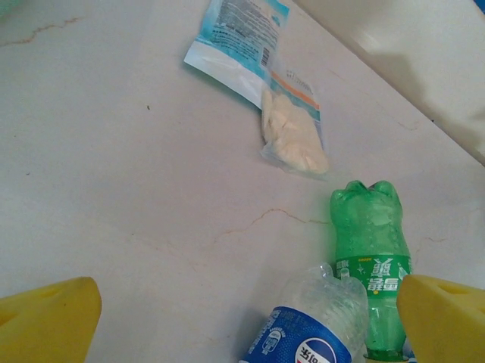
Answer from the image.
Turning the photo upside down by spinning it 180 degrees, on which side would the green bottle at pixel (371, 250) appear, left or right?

left

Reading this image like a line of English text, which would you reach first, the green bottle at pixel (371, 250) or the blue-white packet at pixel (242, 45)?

the blue-white packet

